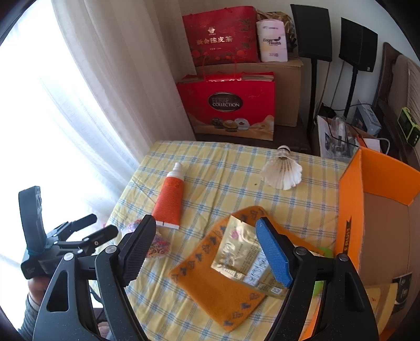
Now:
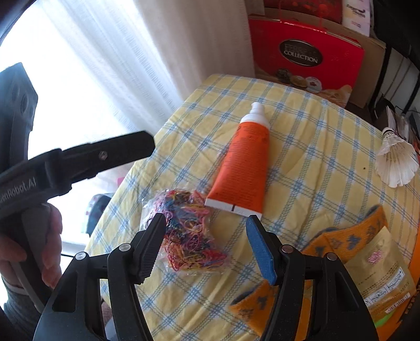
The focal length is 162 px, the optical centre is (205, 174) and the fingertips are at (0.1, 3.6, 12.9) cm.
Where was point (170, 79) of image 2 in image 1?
[128, 151]
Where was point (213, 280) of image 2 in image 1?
[160, 264]
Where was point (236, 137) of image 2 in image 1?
[163, 186]
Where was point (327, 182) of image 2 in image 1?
[222, 201]
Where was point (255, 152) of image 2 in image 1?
[171, 193]
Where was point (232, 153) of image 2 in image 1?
[161, 195]
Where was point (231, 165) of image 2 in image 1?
[160, 201]
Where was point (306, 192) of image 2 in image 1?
[206, 209]
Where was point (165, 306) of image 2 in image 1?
[138, 288]
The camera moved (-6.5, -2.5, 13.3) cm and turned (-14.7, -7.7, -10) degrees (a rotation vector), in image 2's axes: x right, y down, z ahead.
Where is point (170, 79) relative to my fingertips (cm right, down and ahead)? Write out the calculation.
Match in image 1: (128, 151)
Lens distortion: too large to triangulate
Depth by eye ≈ 22.3 cm
Right of the camera ≈ -5.7 cm
Down from the camera ≈ -15.3 cm
Offset = (right, down, depth) − fingertips = (-5.7, -15.3, 22.3) − (0.1, 3.6, 12.9) = (-5.8, -18.9, 9.4) cm
Would closing now pinch that exact spot? no
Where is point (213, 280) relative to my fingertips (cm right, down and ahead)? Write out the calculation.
Match in image 1: (160, 264)
Lens distortion: large, but it mostly cancels out here
Corrected for the turn = (160, 264) rotated by (14.7, 7.7, 10) degrees = (176, 208)
Disparity in y = 208 − 280 = -72 px
Pixels from centre = 208 − 174 = 34 px
Depth = (focal length × move down − pixels from centre × move ahead) / disparity = (162 × (-2.5) − 34 × 13.3) / (-72) = (-405 − 452.2) / (-72) = -857.2 / (-72) = 11.9 cm
Right of the camera ≈ 0.6 cm
Down from the camera ≈ 9.3 cm
Offset = (right, down, depth) − fingertips = (0.6, 9.3, 11.9) − (0.1, 3.6, 12.9) = (0.5, 5.7, -1.0) cm
Would closing now pinch that exact spot? no
